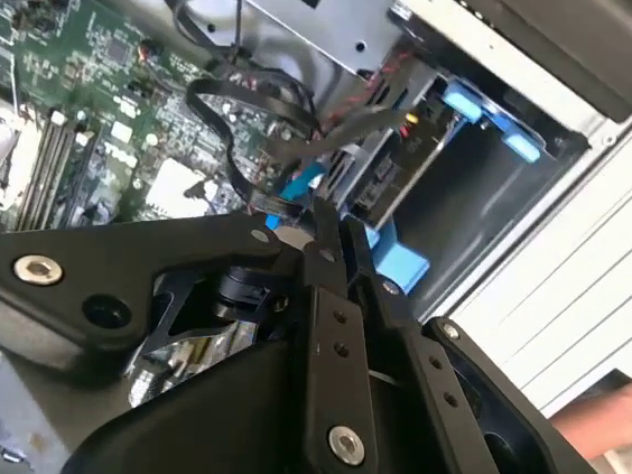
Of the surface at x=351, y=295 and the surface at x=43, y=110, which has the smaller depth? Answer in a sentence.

Of the surface at x=351, y=295 and the surface at x=43, y=110, the shallower in depth is the surface at x=351, y=295.

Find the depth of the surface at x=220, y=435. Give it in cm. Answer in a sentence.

In camera coordinates, the surface at x=220, y=435 has a depth of 6.5cm.

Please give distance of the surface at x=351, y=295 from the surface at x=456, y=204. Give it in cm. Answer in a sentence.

Going straight from the surface at x=351, y=295 to the surface at x=456, y=204 covers 15.8cm.

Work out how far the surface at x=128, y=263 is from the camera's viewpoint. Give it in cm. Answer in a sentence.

Relative to the camera, the surface at x=128, y=263 sits at a depth of 8.0cm.

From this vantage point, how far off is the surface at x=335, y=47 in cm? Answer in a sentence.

The photo places the surface at x=335, y=47 at a depth of 22.9cm.

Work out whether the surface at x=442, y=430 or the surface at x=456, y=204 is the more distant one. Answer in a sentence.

Between the surface at x=442, y=430 and the surface at x=456, y=204, the one lying at greater depth is the surface at x=456, y=204.

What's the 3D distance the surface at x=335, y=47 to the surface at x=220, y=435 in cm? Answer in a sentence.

The surface at x=335, y=47 and the surface at x=220, y=435 sit about 20.8cm from each other.

